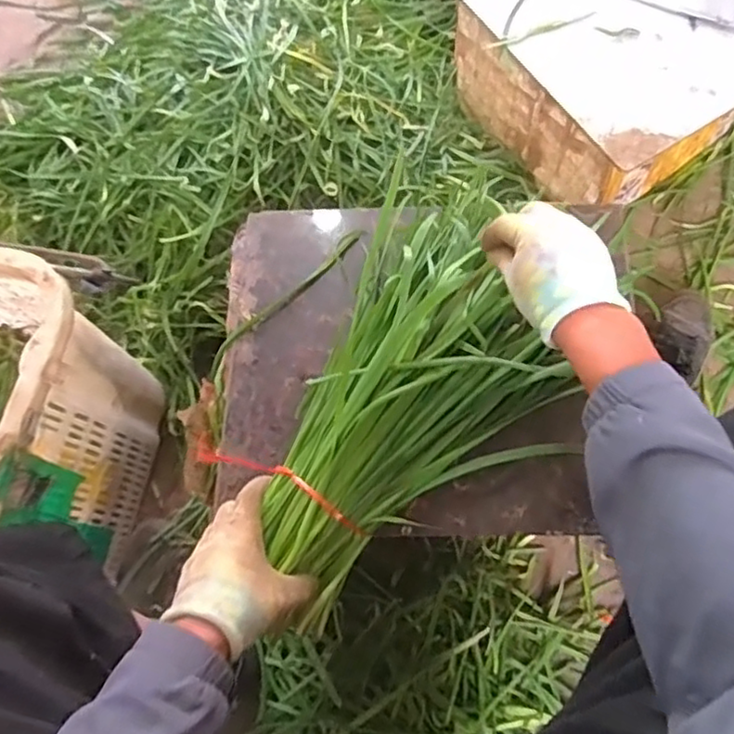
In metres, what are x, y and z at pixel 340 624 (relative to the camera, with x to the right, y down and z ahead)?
(-0.030, 0.322, 0.831)

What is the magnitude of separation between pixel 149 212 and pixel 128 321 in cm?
17.3

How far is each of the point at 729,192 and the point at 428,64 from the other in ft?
1.864

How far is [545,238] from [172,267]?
26.71 inches

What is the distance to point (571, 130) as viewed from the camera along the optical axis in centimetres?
83.5

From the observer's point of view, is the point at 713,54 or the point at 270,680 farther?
the point at 270,680

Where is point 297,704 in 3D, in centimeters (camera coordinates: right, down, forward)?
(-8.1, 40.9, 81.7)

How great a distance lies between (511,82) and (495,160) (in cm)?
15.3

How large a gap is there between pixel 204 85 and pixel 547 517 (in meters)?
0.876

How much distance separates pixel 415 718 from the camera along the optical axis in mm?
774

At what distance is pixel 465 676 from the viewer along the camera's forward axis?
802 millimetres

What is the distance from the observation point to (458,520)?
644 mm

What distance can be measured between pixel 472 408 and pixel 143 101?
80.2cm

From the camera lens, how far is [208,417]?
2.405 feet

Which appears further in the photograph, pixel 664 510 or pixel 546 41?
pixel 546 41

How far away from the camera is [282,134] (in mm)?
1032

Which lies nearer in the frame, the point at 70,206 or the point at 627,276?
the point at 627,276

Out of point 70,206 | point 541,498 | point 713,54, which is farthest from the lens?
point 70,206

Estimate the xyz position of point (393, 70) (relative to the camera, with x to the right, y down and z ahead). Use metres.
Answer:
(0.049, -0.531, 1.095)

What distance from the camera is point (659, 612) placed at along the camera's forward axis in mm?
377

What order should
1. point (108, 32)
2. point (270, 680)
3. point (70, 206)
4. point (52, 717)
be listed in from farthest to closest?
point (108, 32)
point (70, 206)
point (270, 680)
point (52, 717)

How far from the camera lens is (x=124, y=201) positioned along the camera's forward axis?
1.022 m

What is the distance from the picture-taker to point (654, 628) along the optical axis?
15.00 inches
